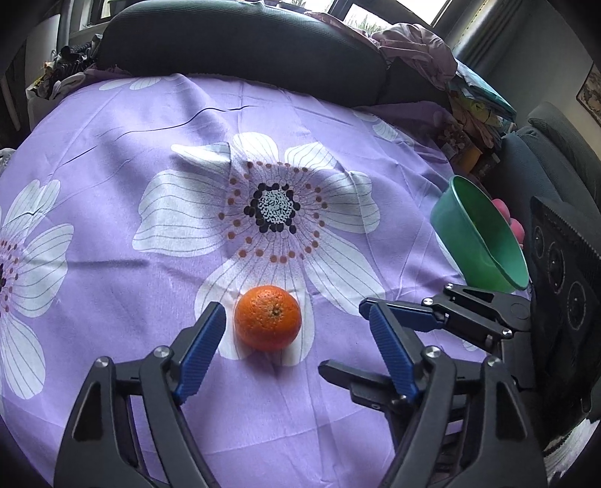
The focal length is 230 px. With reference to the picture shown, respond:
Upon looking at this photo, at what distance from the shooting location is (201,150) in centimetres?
19.4

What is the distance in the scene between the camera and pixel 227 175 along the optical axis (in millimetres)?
186

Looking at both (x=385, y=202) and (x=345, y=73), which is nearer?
(x=385, y=202)

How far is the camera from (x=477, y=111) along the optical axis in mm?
479

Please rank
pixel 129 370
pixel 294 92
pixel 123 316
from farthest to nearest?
pixel 294 92 > pixel 123 316 > pixel 129 370

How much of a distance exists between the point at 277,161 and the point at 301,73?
0.382m

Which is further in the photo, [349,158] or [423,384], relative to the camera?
[349,158]

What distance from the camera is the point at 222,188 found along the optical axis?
18.3cm

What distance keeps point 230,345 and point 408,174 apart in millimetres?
360

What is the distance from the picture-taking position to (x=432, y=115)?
1.730 feet

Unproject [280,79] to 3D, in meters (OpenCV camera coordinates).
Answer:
(-0.049, -0.378, 0.422)

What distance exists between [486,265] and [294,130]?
1.009 feet

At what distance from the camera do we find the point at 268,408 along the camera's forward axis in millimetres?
112

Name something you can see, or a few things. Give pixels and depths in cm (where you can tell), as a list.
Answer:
- purple flowered cloth (113, 232): 12.6 cm
- green bowl (477, 240): 20.3 cm
- pink toy (516, 231)
- orange mandarin (268, 317): 12.5 cm

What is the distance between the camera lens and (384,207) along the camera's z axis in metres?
0.249

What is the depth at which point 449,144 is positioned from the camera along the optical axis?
1.775ft

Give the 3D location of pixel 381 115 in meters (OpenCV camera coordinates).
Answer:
(0.217, -0.355, 0.528)

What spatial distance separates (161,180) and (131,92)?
0.291 m
